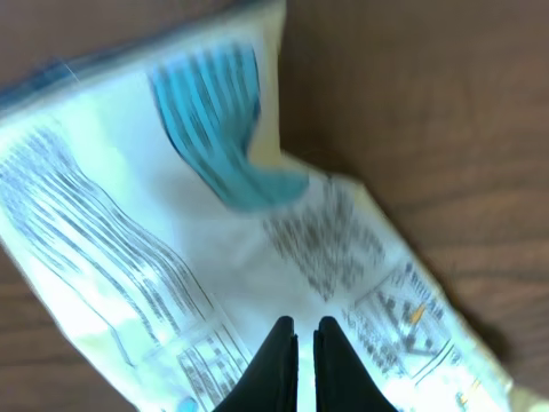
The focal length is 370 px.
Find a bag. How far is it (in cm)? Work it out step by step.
Position in the image: (178, 235)
Endpoints: (96, 367), (362, 187)
Apparent size = √((362 - 96)² + (367 - 187)²) = 321 px
Physical size ≈ 13.4 cm
Distance = focal length · physical size / apparent size = 370 · 13.4 / 321 = 15.4 cm
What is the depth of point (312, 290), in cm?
15.6
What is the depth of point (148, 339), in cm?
14.8
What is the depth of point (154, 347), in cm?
14.8
